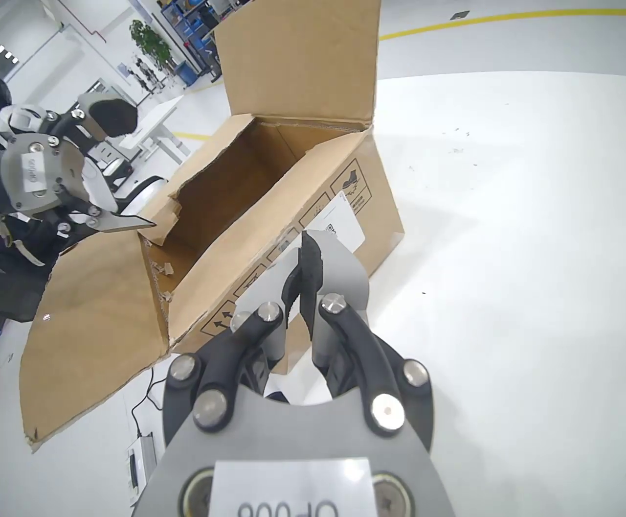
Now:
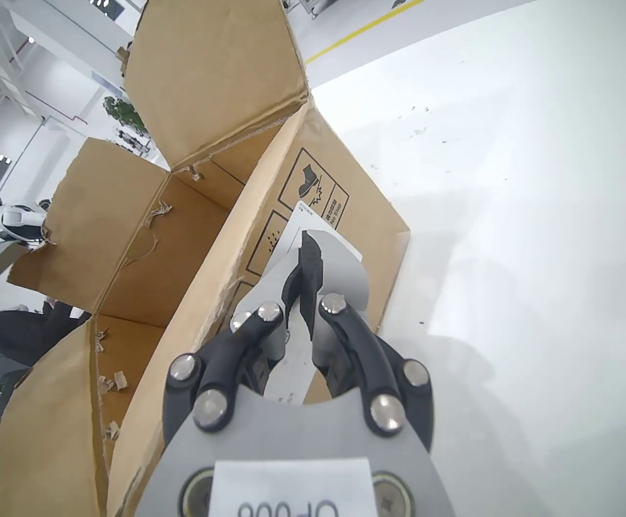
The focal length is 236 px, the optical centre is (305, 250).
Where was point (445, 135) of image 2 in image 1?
[471, 161]
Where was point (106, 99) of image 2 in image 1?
[134, 22]
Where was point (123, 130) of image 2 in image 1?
[142, 59]
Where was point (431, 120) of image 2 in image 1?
[464, 145]
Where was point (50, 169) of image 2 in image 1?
[56, 80]
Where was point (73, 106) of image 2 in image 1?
[95, 20]
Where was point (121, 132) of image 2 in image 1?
[139, 60]
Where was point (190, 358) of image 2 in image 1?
on the gripper
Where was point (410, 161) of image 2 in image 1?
[438, 174]
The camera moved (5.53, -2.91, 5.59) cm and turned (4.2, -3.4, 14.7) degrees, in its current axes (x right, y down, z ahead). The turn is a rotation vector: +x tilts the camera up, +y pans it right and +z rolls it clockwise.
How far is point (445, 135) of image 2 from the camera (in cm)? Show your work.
In image 1: (471, 161)
Lens distortion: too large to triangulate
Depth by eye ≈ 23.9 cm
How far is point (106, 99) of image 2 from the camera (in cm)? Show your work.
In image 1: (134, 22)
Lens distortion: too large to triangulate
Depth by eye ≈ 470.8 cm
